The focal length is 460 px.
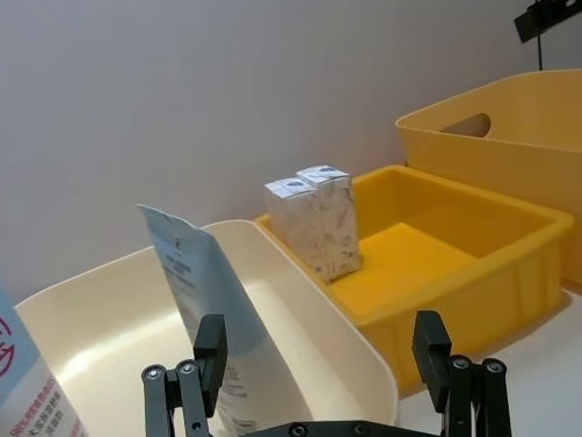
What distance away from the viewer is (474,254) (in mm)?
417

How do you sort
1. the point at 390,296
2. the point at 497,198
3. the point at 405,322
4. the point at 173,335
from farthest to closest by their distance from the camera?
the point at 173,335 > the point at 390,296 > the point at 497,198 > the point at 405,322

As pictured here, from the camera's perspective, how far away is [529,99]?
0.540 metres

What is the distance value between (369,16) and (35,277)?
422mm

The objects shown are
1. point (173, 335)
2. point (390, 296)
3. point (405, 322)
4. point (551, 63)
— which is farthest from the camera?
point (551, 63)

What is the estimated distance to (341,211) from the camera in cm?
42.9

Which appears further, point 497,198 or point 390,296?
point 390,296

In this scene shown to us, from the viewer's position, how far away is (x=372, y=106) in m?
0.504

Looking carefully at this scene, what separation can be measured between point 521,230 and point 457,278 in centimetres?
10.7

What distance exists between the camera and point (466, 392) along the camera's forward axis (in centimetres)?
14.2

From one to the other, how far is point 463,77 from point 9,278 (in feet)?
1.721

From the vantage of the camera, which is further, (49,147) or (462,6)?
(462,6)

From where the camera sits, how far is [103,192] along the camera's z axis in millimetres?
441

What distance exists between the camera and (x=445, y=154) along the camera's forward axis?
1.372 feet

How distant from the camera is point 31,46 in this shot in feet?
1.293

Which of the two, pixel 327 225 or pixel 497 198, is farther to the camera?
pixel 327 225

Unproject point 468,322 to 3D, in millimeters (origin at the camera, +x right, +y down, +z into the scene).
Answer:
(118, 69, 295)

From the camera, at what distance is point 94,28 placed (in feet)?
1.328

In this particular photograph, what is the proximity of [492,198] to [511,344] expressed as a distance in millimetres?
120

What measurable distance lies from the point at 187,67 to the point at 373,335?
30.7 cm

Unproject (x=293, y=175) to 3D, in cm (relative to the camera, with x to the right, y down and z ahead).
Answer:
(0.4, -4.6, 49.5)

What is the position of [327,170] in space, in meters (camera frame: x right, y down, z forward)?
(0.036, -0.045, 0.443)

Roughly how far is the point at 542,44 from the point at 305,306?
0.459 metres
